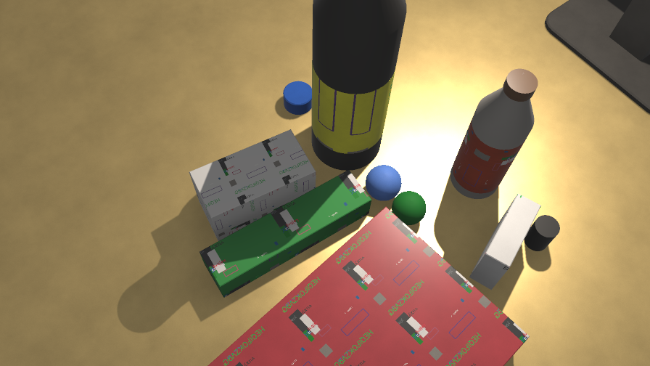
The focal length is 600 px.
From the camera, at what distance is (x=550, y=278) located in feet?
2.246

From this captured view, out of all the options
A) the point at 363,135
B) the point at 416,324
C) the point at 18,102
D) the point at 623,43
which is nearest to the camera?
the point at 416,324

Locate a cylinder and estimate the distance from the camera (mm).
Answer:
(297, 97), 768 mm

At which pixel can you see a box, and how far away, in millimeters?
(252, 182), 652 millimeters

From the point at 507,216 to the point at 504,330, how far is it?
119mm

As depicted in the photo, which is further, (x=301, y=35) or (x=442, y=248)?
(x=301, y=35)

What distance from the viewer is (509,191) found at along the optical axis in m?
0.737

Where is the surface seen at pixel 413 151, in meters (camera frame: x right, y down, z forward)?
(0.111, -0.040, 0.762)

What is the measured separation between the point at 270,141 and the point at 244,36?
0.237 metres

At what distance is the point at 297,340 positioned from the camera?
23.16 inches

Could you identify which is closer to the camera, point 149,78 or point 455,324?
point 455,324

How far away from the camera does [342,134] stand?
0.677 metres

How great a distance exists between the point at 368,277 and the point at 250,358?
0.468 feet

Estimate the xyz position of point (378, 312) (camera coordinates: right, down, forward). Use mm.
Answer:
(53, 130, 604)

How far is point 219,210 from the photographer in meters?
0.635

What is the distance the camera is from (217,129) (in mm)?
770

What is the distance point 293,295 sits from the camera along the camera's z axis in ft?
2.001

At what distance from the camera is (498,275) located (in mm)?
640

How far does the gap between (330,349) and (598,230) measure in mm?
360
